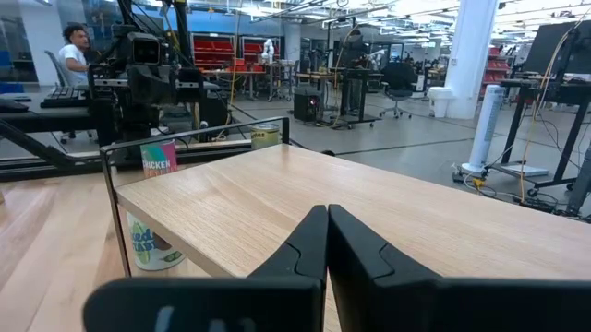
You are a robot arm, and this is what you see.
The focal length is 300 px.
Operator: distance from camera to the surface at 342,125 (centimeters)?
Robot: Roughly 429.2 centimeters.
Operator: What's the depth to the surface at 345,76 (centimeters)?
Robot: It's about 432.5 centimeters away.
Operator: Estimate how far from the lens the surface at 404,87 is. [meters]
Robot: That's 4.921 meters.
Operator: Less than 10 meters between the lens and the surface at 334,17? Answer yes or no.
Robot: Yes
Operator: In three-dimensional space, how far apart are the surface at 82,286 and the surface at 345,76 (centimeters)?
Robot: Looks like 434.9 centimeters.
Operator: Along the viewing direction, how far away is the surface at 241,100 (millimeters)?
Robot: Close to 4863 millimeters.
